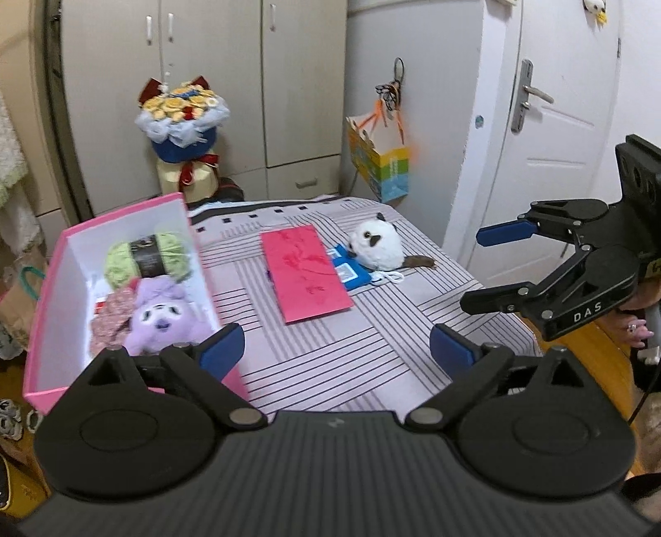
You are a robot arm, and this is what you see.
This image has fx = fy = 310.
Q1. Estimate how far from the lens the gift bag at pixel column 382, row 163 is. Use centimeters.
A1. About 86.8 centimeters.

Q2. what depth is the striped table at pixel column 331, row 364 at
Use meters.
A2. About 0.333 meters.

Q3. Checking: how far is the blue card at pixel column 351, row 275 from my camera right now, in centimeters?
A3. About 43.1 centimeters.

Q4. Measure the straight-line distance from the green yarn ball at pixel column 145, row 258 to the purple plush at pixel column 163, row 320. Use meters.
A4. About 0.119 meters.

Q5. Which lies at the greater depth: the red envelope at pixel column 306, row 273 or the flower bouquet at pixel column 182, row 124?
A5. The flower bouquet.

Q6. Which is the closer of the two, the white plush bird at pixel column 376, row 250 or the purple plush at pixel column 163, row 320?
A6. The purple plush.

